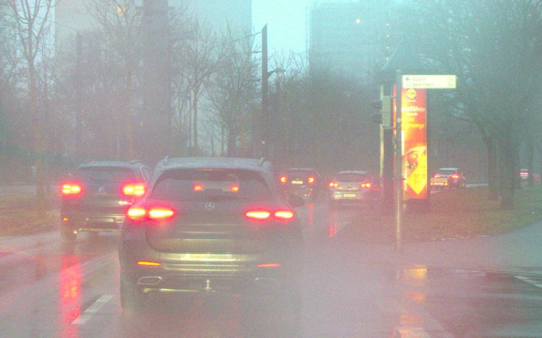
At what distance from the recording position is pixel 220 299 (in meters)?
13.0

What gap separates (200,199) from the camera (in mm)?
12989

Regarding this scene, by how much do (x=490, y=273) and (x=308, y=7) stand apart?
239 inches

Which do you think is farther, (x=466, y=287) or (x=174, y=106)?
(x=466, y=287)

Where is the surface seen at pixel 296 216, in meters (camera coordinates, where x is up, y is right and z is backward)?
(-0.45, 0.24, -13.04)

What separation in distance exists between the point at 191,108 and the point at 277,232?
142 centimetres

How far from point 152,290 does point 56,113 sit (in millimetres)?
18326

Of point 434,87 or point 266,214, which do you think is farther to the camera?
point 434,87

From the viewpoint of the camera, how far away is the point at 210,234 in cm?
1302

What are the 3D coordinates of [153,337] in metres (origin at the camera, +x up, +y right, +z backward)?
(-1.58, -1.10, -12.93)

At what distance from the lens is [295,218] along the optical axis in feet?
42.9

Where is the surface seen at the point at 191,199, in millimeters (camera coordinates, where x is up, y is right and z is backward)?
(-286, -752, -12998)

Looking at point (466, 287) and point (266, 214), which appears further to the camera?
point (466, 287)

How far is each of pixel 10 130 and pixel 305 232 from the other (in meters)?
18.7

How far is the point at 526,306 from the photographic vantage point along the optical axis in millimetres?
25868

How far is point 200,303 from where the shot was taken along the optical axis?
13014 mm

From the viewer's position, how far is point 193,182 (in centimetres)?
1300

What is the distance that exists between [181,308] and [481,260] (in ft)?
45.5

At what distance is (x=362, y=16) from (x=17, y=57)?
343 inches

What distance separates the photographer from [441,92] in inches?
1031

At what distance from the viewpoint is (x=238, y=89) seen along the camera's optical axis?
43.0 feet
